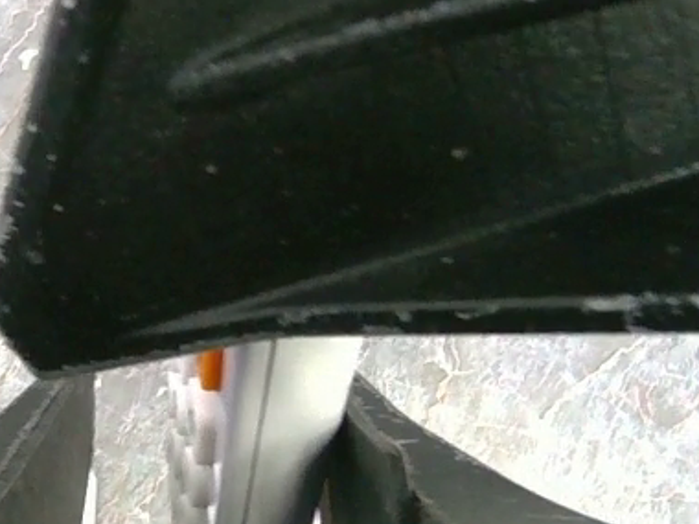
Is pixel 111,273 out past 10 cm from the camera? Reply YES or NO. NO
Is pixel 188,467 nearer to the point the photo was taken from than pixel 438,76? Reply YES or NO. NO
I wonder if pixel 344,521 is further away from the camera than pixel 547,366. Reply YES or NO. NO
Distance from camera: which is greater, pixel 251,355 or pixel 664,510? pixel 664,510
